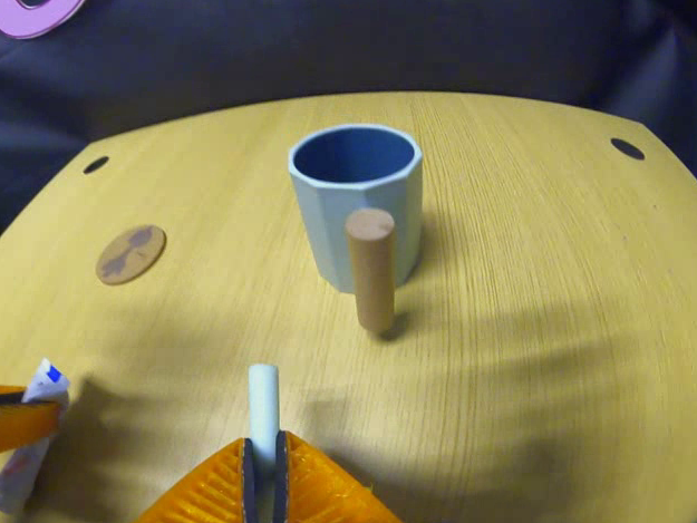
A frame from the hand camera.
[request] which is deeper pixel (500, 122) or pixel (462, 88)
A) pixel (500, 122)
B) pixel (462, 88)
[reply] B
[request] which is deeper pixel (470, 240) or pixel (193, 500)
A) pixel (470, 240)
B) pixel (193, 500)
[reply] A
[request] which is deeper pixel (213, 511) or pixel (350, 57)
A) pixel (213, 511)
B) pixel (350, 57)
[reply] B
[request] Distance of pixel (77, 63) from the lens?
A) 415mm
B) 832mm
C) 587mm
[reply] A
